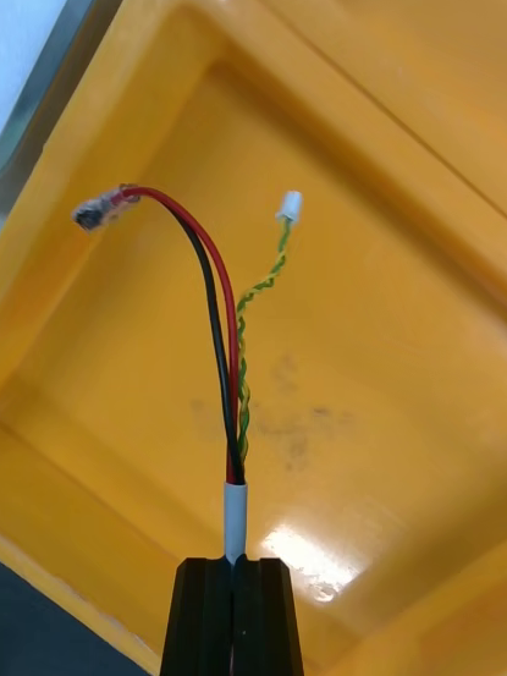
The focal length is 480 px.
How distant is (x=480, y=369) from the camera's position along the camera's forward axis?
0.262m

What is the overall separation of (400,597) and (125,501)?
0.633 feet

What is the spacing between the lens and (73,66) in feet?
0.784

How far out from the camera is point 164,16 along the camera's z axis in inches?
6.73

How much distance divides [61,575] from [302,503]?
0.488 ft

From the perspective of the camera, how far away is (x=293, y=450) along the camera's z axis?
0.293m

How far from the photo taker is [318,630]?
33.7cm

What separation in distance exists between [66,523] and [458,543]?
0.802 feet

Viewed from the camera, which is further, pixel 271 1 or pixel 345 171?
pixel 345 171

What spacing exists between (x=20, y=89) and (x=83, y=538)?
26.1cm

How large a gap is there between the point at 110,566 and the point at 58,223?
21.4 centimetres

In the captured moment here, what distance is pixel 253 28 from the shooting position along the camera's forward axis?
0.552 feet

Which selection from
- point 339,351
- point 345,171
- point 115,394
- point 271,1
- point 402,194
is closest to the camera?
point 271,1

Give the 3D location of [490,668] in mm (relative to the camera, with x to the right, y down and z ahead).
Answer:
(120, 167, 246)

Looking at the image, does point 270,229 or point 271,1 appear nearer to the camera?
point 271,1

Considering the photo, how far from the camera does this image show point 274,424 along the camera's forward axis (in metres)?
0.290

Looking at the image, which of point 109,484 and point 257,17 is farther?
point 109,484

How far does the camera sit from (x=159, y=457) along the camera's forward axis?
0.309 meters

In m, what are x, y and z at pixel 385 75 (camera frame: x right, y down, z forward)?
(0.046, -0.091, 0.168)

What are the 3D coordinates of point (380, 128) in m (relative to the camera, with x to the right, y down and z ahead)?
(0.045, -0.075, 0.173)

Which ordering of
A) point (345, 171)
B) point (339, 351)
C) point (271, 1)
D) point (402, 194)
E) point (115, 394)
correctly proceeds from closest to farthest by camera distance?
point (271, 1)
point (402, 194)
point (345, 171)
point (339, 351)
point (115, 394)

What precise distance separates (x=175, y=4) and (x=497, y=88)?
0.146 metres

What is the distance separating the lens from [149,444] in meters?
0.308
